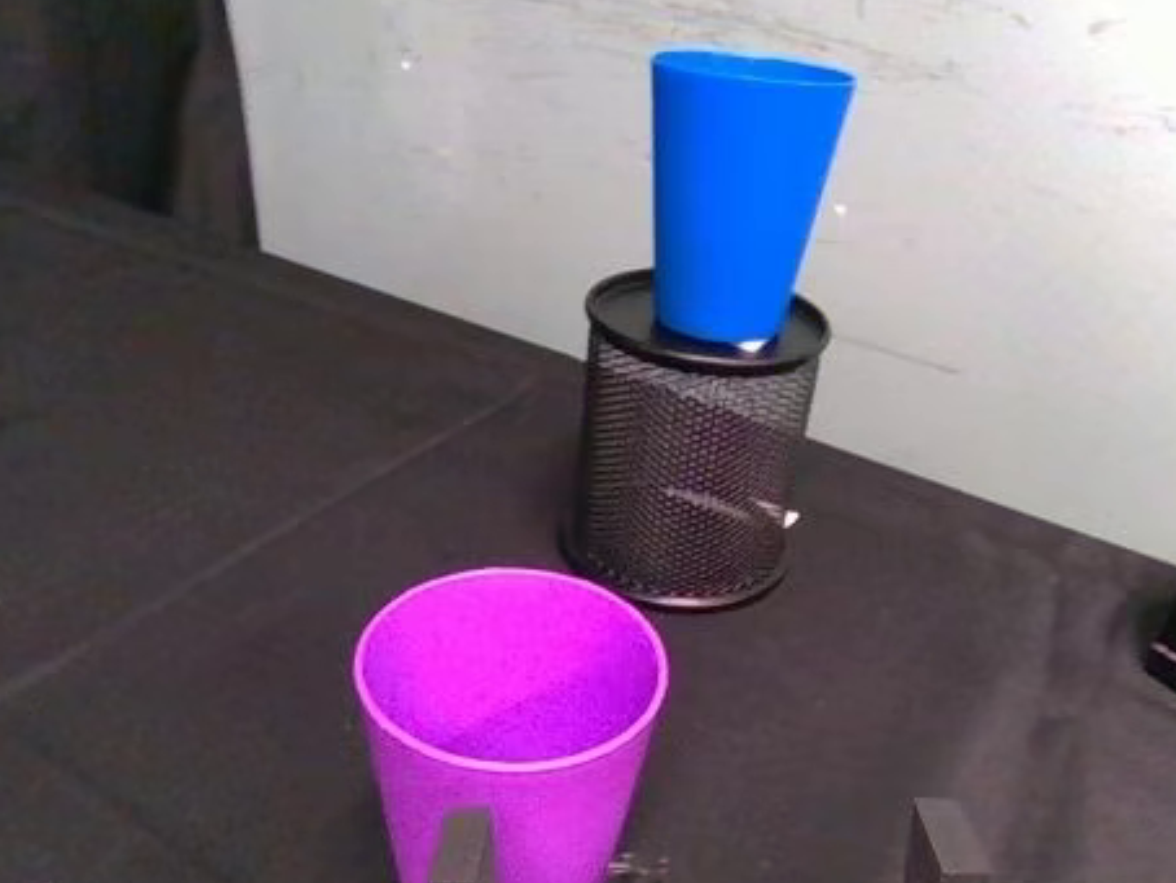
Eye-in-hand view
The object referred to as the tall blue cup seen at 747,130 is roughly 93 millimetres long.
